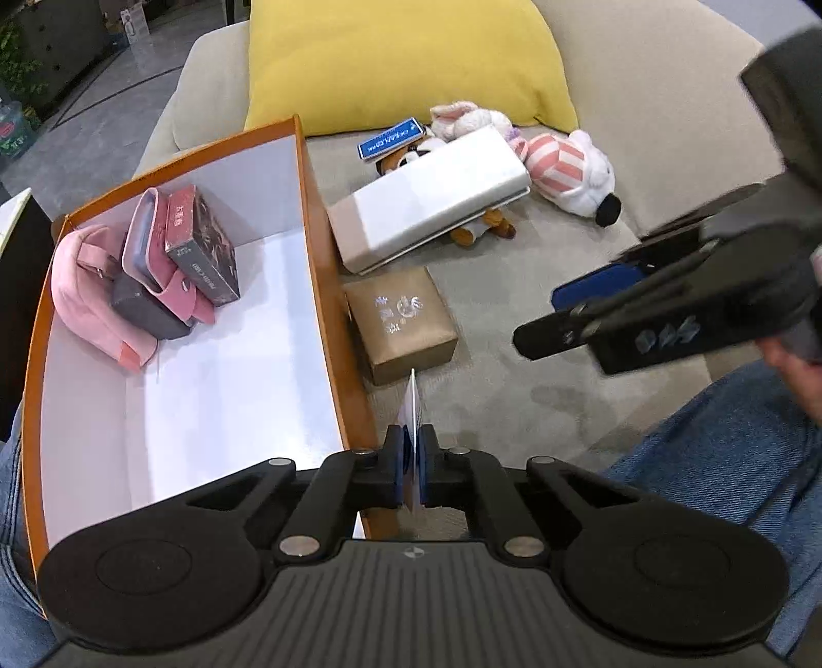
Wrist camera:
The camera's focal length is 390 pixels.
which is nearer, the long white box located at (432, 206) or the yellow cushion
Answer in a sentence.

The long white box located at (432, 206) and the yellow cushion differ in depth, and the closer of them is the long white box.

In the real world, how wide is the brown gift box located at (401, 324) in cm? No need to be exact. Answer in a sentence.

The brown gift box located at (401, 324) is approximately 6 cm in width.

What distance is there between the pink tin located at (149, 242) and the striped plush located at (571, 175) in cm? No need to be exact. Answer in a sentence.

Going straight from the pink tin to the striped plush covers 34 cm.

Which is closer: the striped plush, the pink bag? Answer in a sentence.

Checking the striped plush against the pink bag, the one with less depth is the pink bag.

